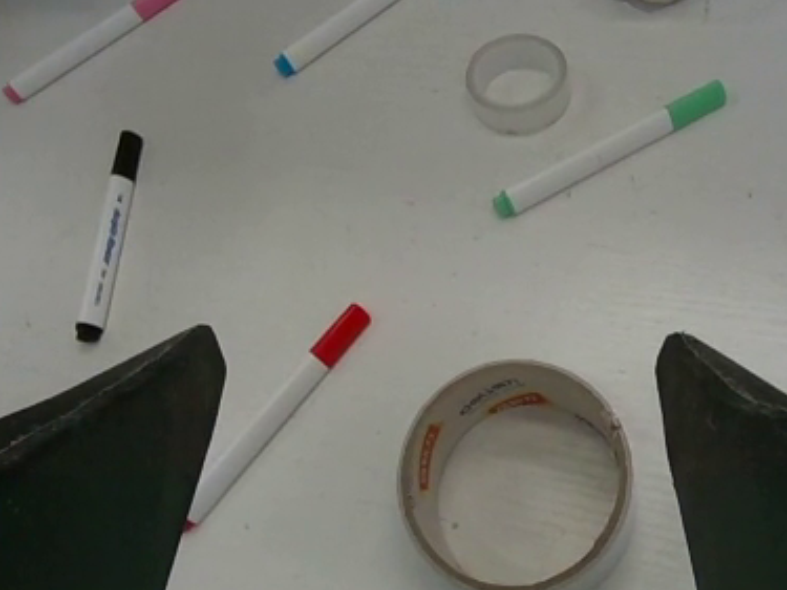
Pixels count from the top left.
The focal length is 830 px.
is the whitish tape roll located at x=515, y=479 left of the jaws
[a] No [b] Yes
[a] No
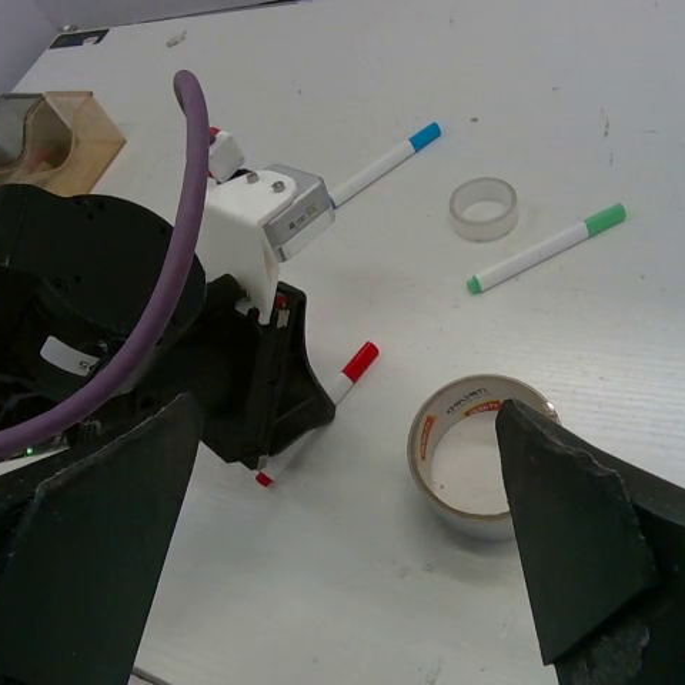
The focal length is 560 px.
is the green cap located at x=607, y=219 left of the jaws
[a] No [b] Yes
[a] No
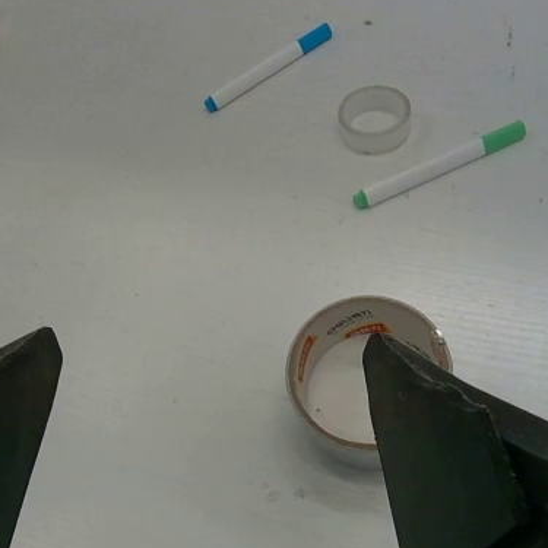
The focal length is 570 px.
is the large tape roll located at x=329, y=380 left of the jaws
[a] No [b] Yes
[a] No
